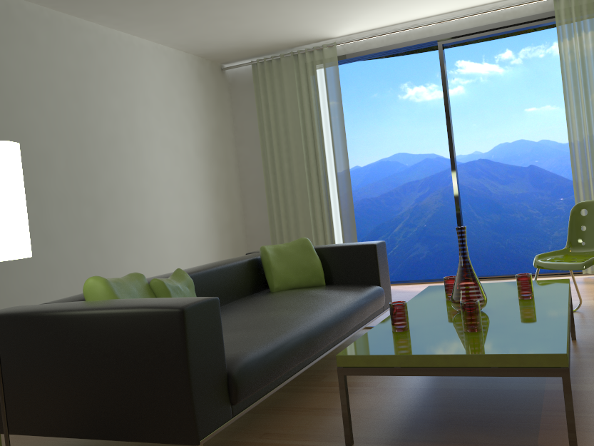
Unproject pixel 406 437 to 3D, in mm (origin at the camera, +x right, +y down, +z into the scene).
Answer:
(417, 817, 2431)

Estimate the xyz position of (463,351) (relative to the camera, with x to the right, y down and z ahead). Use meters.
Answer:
(0.59, 0.45, 2.25)

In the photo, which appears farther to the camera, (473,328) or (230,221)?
(230,221)

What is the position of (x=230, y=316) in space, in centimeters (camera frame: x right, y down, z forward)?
(-36, 50, 342)

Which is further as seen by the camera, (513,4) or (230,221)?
(230,221)

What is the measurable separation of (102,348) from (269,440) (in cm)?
77

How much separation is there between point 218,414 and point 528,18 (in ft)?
16.8

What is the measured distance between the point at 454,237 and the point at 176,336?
10794 millimetres

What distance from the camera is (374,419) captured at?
8.71 feet

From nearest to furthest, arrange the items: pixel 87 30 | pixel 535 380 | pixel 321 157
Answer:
pixel 535 380
pixel 87 30
pixel 321 157

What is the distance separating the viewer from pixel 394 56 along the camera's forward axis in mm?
12460

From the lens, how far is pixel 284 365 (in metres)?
2.75

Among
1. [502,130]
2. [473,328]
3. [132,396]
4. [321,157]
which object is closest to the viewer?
[132,396]

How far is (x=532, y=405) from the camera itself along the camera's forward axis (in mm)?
2620

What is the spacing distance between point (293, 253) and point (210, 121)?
2.95 m

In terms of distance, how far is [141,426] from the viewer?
7.41 ft

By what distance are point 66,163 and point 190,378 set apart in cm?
316

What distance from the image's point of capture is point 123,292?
9.05ft

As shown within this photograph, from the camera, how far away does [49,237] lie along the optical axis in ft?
15.1

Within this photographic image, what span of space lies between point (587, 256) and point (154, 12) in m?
3.76

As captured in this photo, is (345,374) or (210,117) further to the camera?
(210,117)

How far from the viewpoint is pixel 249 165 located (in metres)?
7.24

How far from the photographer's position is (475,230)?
1227 cm
